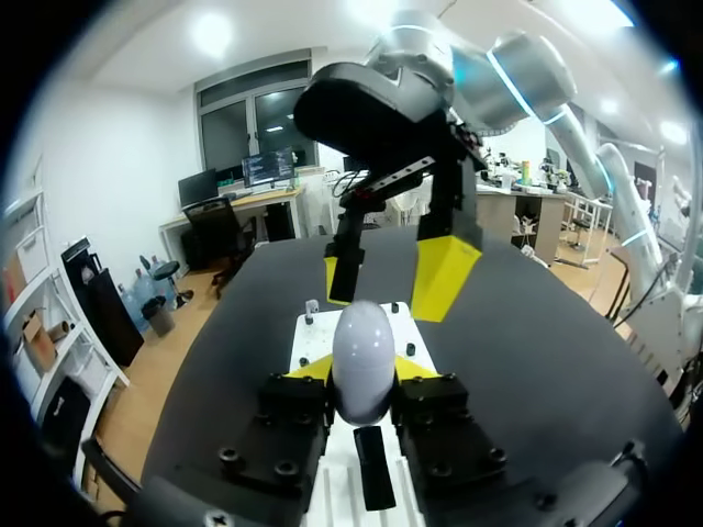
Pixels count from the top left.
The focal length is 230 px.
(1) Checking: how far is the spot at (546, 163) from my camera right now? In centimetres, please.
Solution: 142.2 centimetres
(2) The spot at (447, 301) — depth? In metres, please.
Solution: 0.101 metres
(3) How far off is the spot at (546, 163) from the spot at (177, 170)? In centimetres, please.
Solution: 399.8 centimetres
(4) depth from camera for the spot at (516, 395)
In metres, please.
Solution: 0.171 metres
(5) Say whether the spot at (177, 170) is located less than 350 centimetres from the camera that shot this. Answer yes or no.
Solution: yes
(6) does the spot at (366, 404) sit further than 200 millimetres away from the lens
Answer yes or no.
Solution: no
